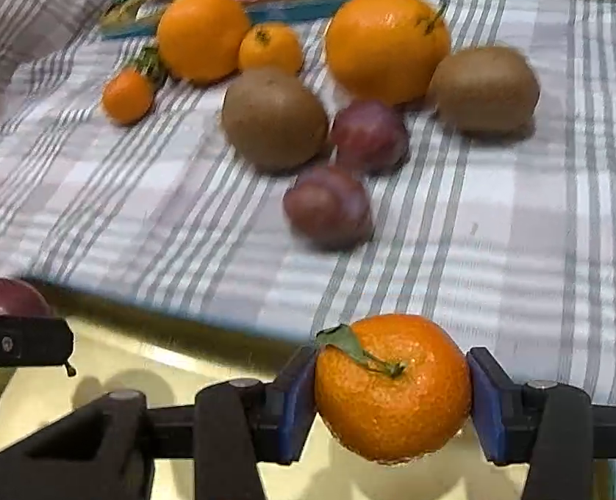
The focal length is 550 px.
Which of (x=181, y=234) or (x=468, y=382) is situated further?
(x=181, y=234)

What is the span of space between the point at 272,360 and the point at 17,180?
28.0 centimetres

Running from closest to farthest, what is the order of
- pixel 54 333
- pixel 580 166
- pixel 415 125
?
pixel 54 333 < pixel 580 166 < pixel 415 125

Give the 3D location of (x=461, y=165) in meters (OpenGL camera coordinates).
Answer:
(0.077, 0.043, -0.267)

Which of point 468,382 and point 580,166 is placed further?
point 580,166

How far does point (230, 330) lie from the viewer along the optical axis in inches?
8.74

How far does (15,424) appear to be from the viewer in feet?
0.806

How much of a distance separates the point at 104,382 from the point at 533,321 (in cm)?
19.8

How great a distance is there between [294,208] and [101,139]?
0.696 ft

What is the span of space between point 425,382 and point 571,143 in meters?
0.195

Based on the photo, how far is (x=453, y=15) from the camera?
0.371 meters

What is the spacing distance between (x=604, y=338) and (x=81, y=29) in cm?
54.7

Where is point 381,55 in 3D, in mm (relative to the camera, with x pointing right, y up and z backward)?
(37, 103, -275)

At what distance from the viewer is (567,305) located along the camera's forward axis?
0.653 feet

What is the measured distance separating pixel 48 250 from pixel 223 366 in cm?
14.6

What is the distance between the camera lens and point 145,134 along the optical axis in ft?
1.205

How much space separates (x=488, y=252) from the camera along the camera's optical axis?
0.226 meters

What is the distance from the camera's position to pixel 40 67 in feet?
1.593

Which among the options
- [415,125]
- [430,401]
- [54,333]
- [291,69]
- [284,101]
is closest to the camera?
[430,401]

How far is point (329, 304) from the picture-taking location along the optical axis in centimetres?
23.1

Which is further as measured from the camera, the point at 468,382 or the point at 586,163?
the point at 586,163

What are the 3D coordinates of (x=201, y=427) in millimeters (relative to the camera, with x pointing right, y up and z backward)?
(-18, -28, -84)

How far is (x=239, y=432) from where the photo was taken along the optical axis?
0.271ft
